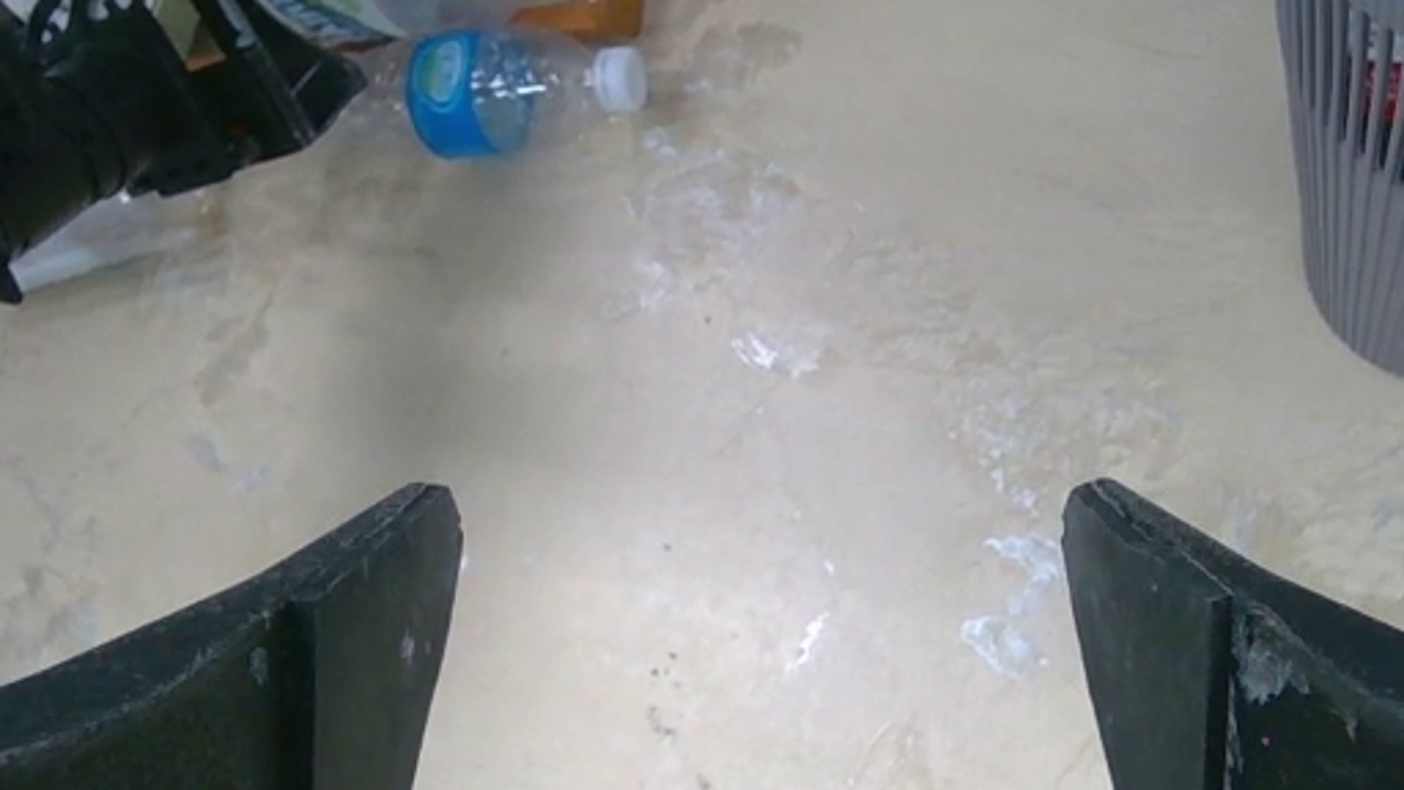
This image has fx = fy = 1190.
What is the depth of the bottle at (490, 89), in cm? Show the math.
Physical size ≈ 6.2 cm
Endpoints: (490, 31), (490, 154)
Apparent size = 154 - 31 = 123 px
Depth = focal length * physical size / apparent size = 1190 * 6.2 / 123 = 60.0 cm
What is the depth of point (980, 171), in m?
0.546
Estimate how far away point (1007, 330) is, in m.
0.522
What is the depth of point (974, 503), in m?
0.508
